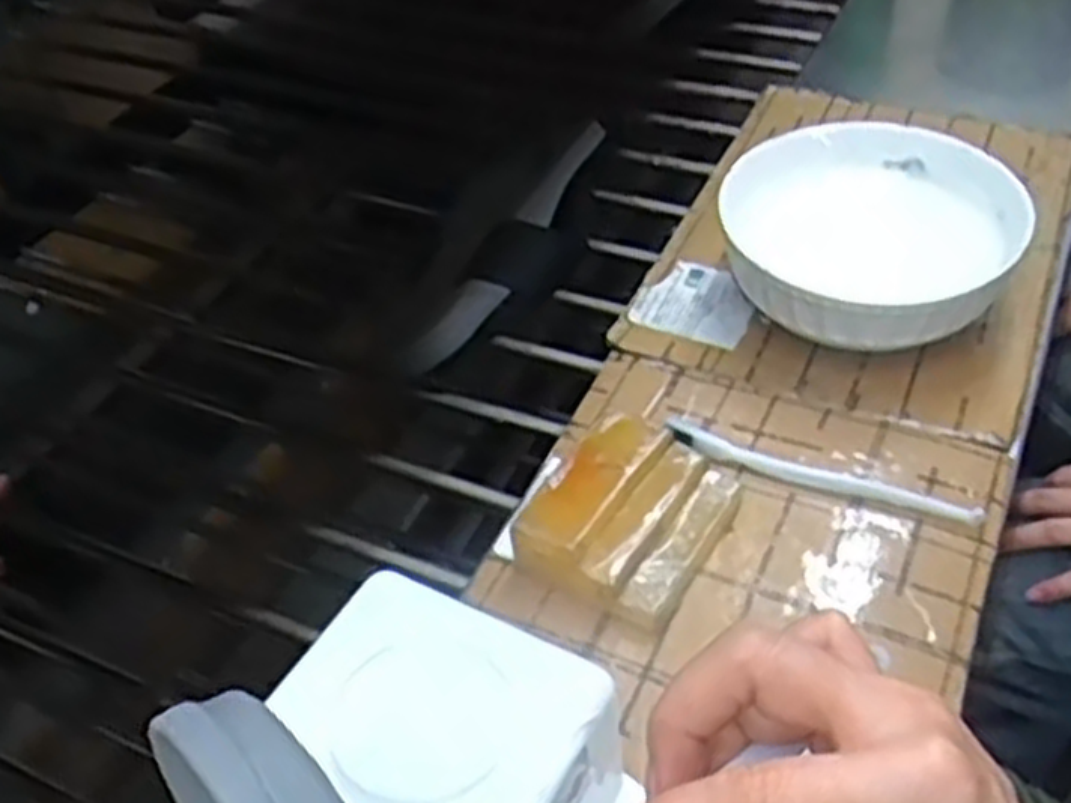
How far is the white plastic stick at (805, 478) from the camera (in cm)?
57.4
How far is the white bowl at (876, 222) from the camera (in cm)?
67.0
